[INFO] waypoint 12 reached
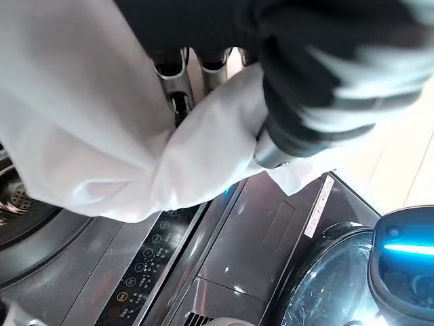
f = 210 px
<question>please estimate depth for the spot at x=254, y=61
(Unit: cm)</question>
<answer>Close to 9.0 cm.</answer>
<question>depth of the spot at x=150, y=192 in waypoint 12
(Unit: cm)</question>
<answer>Around 12.0 cm.</answer>
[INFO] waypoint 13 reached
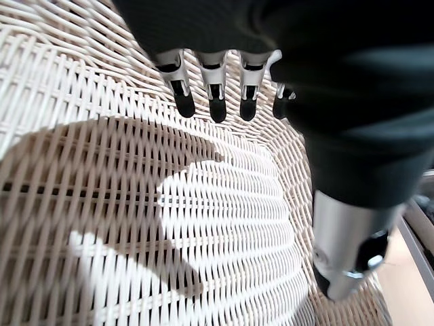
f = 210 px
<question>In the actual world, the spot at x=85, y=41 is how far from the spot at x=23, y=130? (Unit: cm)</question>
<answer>I get 6.9 cm.</answer>
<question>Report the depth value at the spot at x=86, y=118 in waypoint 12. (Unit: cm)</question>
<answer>About 11.2 cm.</answer>
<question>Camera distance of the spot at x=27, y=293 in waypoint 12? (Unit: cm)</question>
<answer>The camera is 28.0 cm from the spot at x=27, y=293 in waypoint 12.</answer>
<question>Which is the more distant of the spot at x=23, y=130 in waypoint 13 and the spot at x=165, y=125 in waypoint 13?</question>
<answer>The spot at x=165, y=125 in waypoint 13 is the farther one.</answer>
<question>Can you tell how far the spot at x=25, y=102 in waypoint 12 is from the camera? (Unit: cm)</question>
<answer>I'd estimate 11.2 cm.</answer>
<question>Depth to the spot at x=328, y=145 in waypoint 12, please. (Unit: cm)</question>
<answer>Close to 7.3 cm.</answer>
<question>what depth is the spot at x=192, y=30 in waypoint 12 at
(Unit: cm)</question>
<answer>Approximately 6.3 cm.</answer>
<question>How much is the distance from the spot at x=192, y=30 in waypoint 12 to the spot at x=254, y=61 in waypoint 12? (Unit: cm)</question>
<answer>Close to 3.5 cm.</answer>
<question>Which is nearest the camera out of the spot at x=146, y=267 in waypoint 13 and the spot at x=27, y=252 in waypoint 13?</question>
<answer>I'd say the spot at x=27, y=252 in waypoint 13.</answer>
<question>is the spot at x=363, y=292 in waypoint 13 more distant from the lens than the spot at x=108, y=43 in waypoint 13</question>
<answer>Yes</answer>
